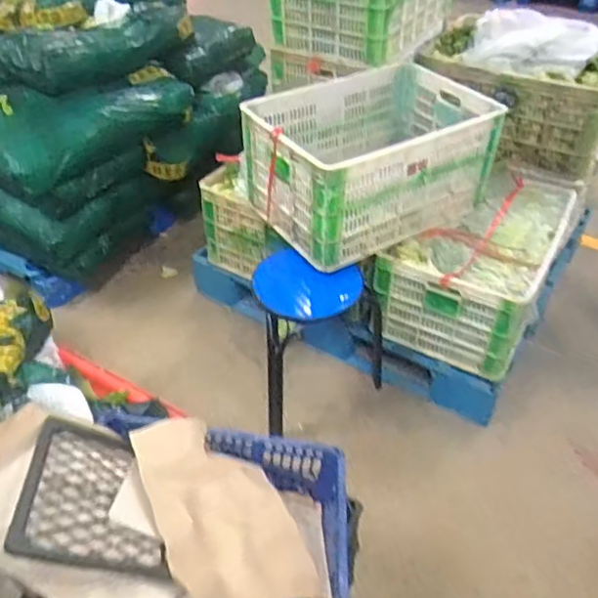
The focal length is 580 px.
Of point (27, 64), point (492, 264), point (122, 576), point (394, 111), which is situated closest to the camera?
point (122, 576)

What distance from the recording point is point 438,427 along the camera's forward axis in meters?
1.71

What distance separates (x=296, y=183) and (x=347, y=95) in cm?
41.5

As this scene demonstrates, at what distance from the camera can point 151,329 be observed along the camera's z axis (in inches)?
79.49

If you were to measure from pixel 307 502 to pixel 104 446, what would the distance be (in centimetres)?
42.1

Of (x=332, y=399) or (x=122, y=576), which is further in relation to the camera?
(x=332, y=399)

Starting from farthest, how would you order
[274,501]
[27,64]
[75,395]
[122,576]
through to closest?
[27,64] → [75,395] → [274,501] → [122,576]

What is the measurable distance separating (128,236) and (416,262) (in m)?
1.15

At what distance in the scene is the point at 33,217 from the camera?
1.85 meters

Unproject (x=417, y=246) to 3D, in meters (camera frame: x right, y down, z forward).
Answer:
(0.331, -0.146, 1.622)

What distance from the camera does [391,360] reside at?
1.82 metres

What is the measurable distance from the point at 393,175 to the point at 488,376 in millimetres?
630

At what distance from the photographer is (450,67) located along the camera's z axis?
5.603 feet

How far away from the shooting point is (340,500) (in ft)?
3.38

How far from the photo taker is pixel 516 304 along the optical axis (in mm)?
1468

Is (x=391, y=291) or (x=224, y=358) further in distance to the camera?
(x=224, y=358)

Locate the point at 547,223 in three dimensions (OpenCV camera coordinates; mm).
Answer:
(724, -220, 1694)

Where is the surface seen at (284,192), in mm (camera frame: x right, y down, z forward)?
(-37, -280, 1522)

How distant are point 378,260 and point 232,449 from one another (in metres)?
0.75

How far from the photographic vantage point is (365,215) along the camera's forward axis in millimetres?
1493

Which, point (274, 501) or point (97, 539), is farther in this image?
point (274, 501)

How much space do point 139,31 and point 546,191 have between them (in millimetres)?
1372

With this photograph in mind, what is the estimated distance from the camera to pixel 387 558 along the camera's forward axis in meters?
1.45
